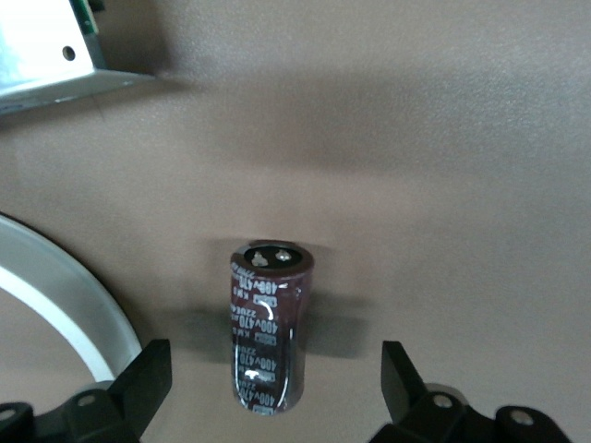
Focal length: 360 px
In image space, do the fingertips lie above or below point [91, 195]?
Below.
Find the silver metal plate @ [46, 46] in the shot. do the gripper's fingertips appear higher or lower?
Lower.
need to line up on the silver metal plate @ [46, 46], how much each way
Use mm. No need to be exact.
48mm to the left / 111mm up.
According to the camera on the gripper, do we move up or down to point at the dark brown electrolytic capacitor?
Up.
